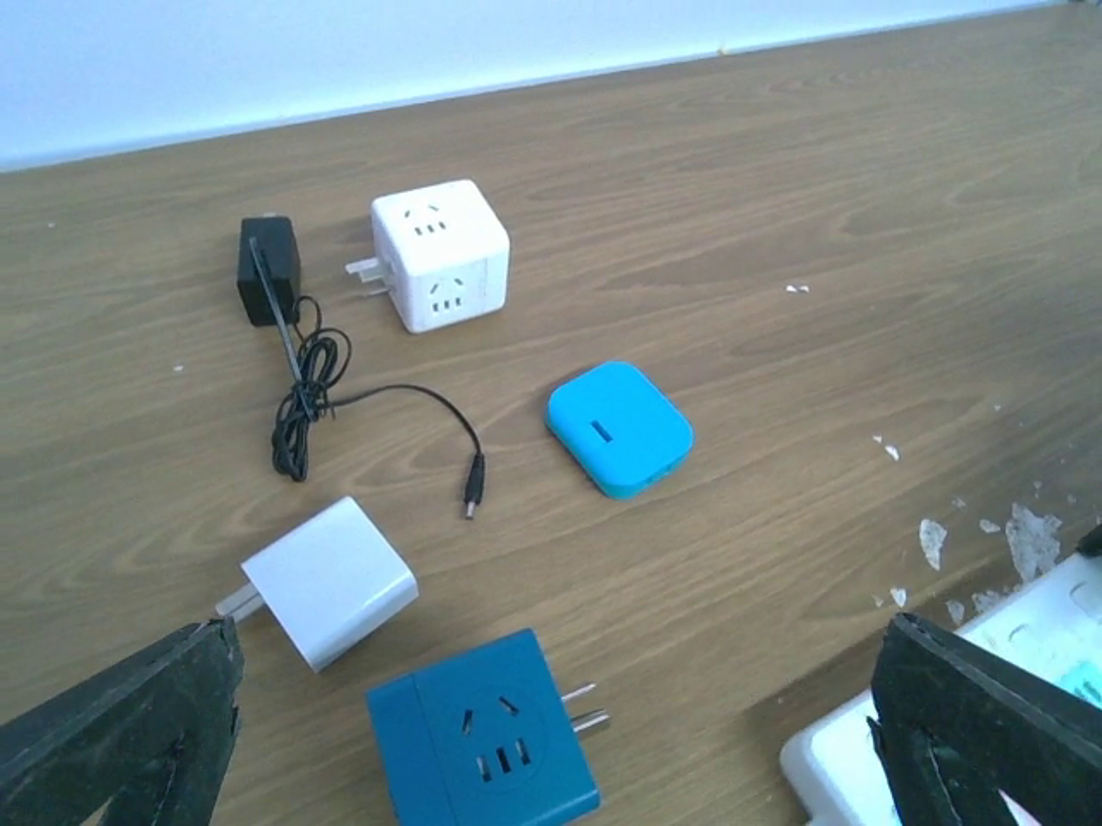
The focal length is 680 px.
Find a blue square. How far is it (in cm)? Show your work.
Position in the image: (613, 420)
Opposite edges: (579, 377), (661, 476)
Span in the image = √((661 − 579)² + (476 − 377)²) = 129 px
Real span ≈ 6.7 cm
Distance from the camera = focal length × real span / span in the image = 680 × 6.7 / 129 = 35.3 cm
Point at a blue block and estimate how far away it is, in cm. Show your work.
Position in the image: (479, 747)
Opposite edges: (389, 786), (567, 717)
Span in the image = √((567 − 389)² + (786 − 717)²) = 191 px
Real span ≈ 5.8 cm
Distance from the camera = focal length × real span / span in the image = 680 × 5.8 / 191 = 20.6 cm
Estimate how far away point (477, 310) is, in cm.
37.6
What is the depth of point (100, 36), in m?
0.393
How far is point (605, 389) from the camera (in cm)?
34.6
